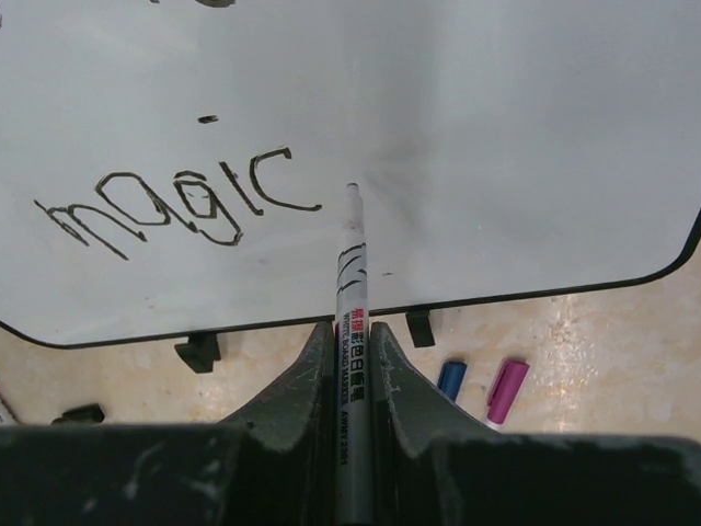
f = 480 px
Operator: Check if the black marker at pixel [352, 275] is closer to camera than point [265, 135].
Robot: Yes
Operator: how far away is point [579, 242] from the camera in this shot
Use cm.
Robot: 22.4cm
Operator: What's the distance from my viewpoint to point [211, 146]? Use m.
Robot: 0.192m
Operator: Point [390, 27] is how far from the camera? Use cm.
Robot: 14.9cm
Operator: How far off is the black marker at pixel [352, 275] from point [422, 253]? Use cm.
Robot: 9.6cm
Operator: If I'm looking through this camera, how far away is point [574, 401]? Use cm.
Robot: 28.8cm
